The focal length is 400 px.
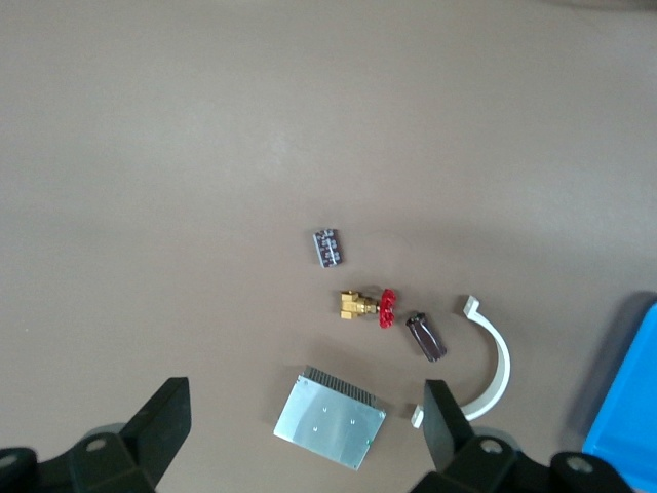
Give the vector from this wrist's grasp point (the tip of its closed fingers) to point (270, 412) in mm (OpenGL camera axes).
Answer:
(-81, -179, -427)

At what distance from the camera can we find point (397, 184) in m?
0.529

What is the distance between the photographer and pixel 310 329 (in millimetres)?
568

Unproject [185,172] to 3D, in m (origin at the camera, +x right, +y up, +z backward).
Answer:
(-0.202, 0.108, -0.546)

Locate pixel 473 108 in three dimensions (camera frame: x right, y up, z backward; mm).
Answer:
(182, 183, -508)

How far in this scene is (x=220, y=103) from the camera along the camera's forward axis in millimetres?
528

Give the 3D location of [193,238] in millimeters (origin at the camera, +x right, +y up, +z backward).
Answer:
(-195, 17, -560)

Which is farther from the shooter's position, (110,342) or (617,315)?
(110,342)

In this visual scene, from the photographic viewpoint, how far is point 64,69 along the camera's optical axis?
53.6 centimetres

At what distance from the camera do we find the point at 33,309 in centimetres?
59.3

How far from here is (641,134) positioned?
1.635 feet

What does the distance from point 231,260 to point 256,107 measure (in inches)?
8.29

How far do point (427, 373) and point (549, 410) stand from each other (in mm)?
181

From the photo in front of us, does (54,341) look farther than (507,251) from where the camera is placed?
Yes

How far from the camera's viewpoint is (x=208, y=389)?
0.593 metres

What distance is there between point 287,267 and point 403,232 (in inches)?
6.56

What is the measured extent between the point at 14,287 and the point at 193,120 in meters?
0.372

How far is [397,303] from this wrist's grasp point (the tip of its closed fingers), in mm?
402

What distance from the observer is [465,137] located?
20.22 inches

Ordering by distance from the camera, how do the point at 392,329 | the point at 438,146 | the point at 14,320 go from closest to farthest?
the point at 438,146
the point at 392,329
the point at 14,320

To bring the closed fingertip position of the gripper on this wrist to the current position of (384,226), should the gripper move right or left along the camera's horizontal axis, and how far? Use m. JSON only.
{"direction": "right", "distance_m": 0.081}

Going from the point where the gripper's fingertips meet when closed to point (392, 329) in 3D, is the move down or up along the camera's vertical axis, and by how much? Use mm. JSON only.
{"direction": "down", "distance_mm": 48}

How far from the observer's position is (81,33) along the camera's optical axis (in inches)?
20.75

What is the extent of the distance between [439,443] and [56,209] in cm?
62.7

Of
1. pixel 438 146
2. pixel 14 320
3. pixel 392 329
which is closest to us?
pixel 438 146

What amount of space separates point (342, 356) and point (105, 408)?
379 millimetres
